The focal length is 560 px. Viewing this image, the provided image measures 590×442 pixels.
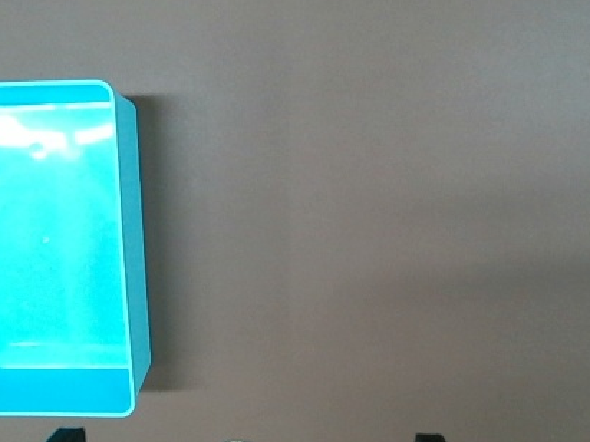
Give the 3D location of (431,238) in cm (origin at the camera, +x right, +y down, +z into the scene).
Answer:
(14.9, 2.0, 61.3)

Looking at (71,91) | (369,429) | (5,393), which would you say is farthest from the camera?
(369,429)

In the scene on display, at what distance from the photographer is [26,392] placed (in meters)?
0.578

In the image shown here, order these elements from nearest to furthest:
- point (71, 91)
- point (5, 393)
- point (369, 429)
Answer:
point (71, 91), point (5, 393), point (369, 429)

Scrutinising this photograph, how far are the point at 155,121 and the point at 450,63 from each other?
0.315m

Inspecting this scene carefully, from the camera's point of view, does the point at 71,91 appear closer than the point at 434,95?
Yes

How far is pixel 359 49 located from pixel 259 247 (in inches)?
9.23

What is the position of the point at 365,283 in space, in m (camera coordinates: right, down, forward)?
(0.078, 0.070, 0.620)

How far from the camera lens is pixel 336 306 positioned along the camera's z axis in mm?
623

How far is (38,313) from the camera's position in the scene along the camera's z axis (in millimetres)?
625

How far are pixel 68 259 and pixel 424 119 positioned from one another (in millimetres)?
419

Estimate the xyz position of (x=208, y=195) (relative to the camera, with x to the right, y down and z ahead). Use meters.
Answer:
(-0.094, -0.027, 0.608)

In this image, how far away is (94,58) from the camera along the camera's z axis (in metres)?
0.590

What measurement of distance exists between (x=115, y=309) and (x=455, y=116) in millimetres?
430

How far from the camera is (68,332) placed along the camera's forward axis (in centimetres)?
62.7

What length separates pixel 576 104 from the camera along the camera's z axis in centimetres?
59.6

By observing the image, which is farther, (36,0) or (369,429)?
(369,429)

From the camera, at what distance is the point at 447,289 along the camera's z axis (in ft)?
2.035

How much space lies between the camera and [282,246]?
615 millimetres

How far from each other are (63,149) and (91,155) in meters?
0.030

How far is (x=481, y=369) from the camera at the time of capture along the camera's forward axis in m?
0.632

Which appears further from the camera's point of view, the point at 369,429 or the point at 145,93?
the point at 369,429

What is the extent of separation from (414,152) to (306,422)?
332 mm
